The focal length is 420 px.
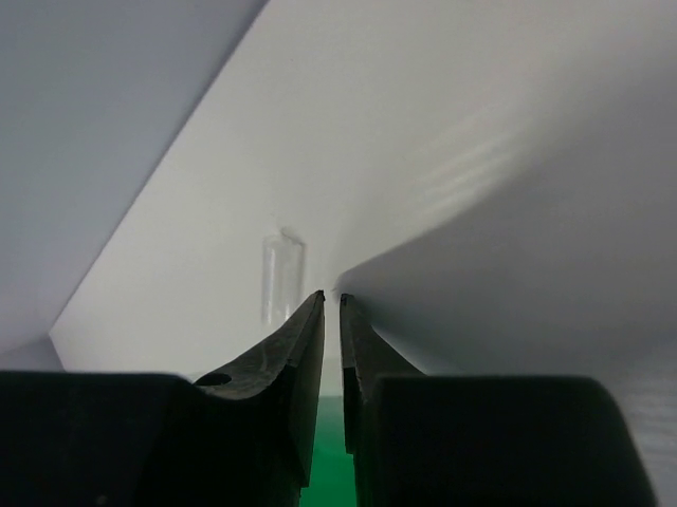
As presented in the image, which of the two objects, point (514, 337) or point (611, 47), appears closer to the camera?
point (611, 47)

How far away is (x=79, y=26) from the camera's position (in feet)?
0.363

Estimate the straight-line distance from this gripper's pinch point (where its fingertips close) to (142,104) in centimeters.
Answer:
10.6

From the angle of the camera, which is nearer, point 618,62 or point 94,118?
point 618,62

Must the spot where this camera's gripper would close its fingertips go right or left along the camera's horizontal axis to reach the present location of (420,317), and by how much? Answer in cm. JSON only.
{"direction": "right", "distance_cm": 2.8}

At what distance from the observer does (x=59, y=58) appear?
0.118m

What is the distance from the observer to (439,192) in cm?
11.2

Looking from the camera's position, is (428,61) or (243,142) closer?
(428,61)

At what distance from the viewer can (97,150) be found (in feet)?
0.581

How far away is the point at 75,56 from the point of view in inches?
4.72

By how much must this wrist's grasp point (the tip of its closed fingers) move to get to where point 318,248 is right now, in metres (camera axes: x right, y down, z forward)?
(-0.005, -0.020, 0.003)

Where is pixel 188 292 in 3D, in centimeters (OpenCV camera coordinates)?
(-9.3, 2.4, 24.2)

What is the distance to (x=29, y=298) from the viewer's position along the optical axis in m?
0.377

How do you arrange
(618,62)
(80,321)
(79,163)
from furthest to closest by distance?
(80,321) > (79,163) > (618,62)

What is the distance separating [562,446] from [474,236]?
0.269 feet

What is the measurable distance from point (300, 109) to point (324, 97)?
1.2 centimetres

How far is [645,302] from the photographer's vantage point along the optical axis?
3.39 inches

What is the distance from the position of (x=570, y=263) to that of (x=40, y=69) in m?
0.152

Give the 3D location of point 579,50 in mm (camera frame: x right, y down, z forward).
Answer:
(46, -40, 81)

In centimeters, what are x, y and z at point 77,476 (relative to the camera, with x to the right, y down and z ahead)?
(-2.0, 1.7, 3.0)

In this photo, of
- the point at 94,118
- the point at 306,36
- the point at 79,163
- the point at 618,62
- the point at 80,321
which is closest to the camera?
the point at 618,62

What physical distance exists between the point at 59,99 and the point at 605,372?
0.178 metres

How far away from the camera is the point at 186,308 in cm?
25.2

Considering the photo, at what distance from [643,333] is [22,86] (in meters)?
0.177

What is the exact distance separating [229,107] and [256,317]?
0.313 ft

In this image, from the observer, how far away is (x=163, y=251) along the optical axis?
0.251m

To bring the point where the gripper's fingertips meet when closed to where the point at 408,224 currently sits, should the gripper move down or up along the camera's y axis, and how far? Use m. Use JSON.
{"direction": "up", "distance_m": 0.027}
